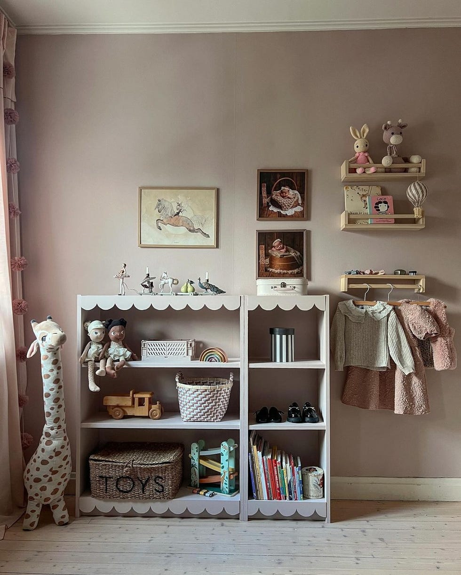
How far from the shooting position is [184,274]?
2602 millimetres

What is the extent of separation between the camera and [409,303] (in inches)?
97.1

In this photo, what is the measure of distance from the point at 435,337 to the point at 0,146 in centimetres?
244

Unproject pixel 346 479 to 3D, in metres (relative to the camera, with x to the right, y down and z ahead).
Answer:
(0.64, 1.06, 2.56)

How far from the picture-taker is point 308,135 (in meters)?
2.59

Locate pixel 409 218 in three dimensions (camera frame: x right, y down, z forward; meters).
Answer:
(0.99, -0.38, 2.55)

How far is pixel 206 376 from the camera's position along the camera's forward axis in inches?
102

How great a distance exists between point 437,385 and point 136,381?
1.67 m

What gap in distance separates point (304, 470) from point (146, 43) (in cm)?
249

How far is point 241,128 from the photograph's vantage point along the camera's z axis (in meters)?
2.60

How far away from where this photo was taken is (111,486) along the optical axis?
7.54ft

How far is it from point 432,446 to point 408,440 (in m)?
0.13

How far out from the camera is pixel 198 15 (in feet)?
8.21

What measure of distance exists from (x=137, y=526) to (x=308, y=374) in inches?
45.8

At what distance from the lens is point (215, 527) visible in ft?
7.29

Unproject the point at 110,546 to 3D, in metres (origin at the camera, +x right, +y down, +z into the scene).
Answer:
(-0.53, 1.15, 2.06)

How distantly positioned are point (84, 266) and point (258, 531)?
1656 mm

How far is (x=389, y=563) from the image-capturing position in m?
1.93
